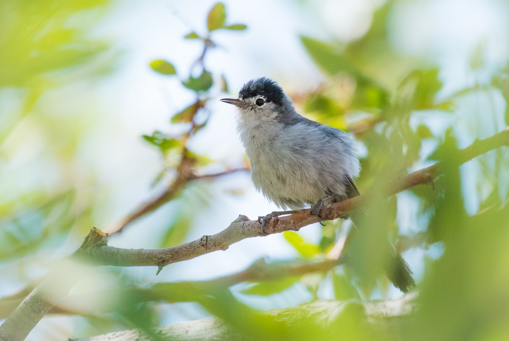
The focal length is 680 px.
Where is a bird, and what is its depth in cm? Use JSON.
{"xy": [301, 160], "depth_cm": 25.4}
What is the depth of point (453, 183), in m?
0.108
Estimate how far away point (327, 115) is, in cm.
25.2
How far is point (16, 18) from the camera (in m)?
0.110
